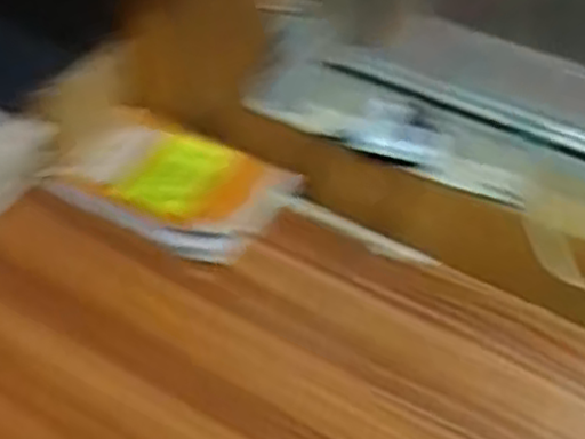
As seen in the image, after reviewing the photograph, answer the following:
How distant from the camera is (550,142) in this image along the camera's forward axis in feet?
2.62

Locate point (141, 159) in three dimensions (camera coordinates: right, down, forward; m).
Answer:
(-0.157, -0.063, 0.904)

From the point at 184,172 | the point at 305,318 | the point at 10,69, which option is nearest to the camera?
the point at 305,318

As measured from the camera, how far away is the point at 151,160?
0.90 meters

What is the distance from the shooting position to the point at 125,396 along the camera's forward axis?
70.1 centimetres

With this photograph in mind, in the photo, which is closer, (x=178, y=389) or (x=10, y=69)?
(x=178, y=389)

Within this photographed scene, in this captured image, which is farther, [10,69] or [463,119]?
[10,69]

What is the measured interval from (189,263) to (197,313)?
62 millimetres

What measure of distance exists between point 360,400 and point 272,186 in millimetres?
257

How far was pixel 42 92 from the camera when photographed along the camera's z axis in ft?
2.76

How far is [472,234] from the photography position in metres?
0.85

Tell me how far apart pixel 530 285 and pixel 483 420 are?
160 mm

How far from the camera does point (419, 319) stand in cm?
80.3

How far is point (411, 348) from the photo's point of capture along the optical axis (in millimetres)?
778

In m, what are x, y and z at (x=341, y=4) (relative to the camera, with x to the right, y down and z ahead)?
(0.047, -0.212, 0.873)

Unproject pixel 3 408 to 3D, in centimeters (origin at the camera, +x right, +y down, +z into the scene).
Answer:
(-23.3, 15.3, 69.1)

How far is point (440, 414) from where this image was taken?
72.6 cm

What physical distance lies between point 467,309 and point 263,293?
186 mm

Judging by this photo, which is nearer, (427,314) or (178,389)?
(178,389)

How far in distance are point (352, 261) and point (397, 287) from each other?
4.9cm

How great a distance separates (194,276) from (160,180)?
0.402 feet

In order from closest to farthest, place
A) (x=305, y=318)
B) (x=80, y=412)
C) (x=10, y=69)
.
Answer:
(x=80, y=412) < (x=305, y=318) < (x=10, y=69)

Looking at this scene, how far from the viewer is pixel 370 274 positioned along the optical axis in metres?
0.84
